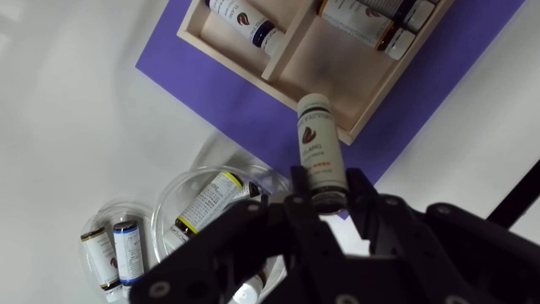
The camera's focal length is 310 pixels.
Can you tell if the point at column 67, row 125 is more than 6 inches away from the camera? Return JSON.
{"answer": true}
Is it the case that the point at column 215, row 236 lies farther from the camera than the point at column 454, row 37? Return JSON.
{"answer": false}
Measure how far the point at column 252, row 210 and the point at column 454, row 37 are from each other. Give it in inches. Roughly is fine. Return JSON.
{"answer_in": 9}
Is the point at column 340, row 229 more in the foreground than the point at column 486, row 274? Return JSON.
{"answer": false}
